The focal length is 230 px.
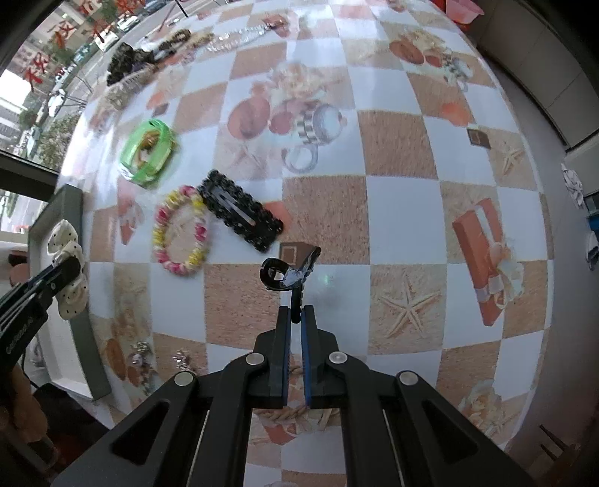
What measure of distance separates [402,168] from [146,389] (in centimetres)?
32.9

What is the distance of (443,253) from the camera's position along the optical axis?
0.148 meters

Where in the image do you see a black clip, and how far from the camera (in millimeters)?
[286, 274], 127 millimeters

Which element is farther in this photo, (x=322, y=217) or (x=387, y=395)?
(x=322, y=217)

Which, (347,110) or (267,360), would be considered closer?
(267,360)

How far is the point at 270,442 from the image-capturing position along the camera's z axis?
0.158 metres

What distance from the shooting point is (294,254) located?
0.168m

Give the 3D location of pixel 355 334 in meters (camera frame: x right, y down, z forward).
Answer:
(0.045, 0.057, 0.156)

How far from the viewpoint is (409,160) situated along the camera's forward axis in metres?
0.157

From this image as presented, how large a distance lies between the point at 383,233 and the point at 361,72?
6.70 inches

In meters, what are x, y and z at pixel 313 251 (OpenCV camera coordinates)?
(0.011, -0.003, 0.132)

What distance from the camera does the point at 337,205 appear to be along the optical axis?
16.5 centimetres

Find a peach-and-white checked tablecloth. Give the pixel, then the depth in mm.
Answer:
[397, 225], 157 mm

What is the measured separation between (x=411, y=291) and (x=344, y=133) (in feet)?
0.443

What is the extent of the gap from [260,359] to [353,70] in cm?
25.5

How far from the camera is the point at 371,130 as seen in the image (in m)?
0.165

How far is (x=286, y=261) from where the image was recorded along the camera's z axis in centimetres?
16.9

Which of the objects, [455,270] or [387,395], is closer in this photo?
[387,395]

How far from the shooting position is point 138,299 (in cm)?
19.1
